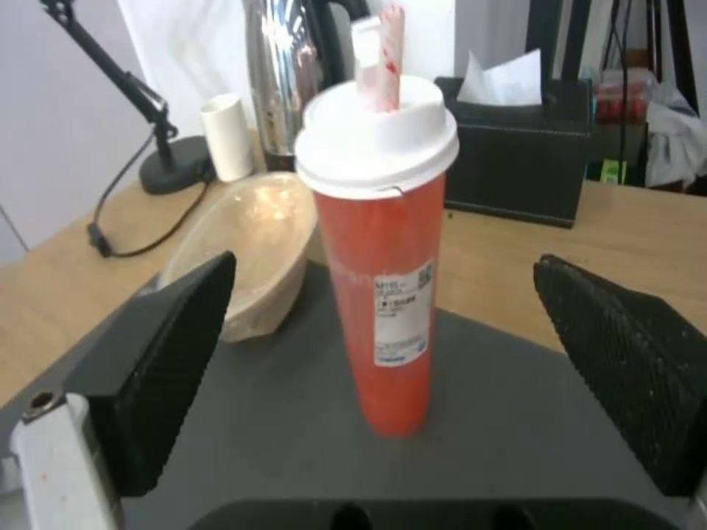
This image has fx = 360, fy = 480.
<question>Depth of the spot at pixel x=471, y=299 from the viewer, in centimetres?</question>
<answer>36.6</answer>
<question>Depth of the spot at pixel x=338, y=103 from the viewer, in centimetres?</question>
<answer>19.8</answer>
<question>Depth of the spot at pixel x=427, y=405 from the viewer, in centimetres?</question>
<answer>28.6</answer>
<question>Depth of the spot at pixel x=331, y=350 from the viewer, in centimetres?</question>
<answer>34.7</answer>
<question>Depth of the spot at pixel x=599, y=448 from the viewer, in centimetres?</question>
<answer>25.3</answer>
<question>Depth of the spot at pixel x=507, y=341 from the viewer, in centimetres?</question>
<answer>32.4</answer>
